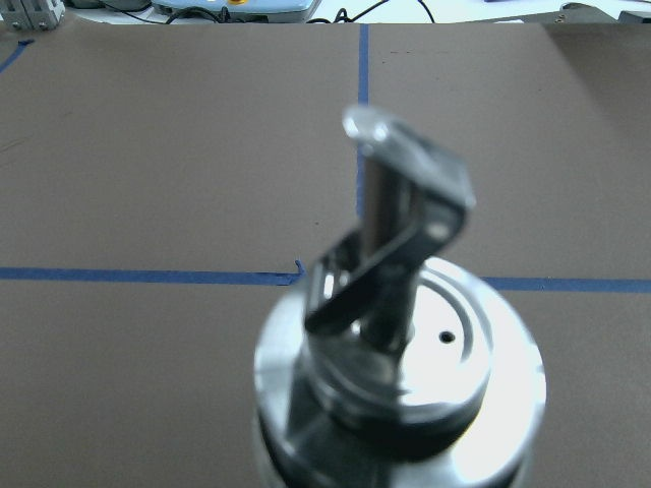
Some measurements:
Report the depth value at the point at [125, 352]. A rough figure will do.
27 cm.

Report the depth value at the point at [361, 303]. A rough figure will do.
15 cm.

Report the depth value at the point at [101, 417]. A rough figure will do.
25 cm.

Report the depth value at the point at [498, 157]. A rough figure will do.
39 cm.

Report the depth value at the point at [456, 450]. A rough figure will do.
17 cm.

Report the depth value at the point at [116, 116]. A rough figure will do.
45 cm.

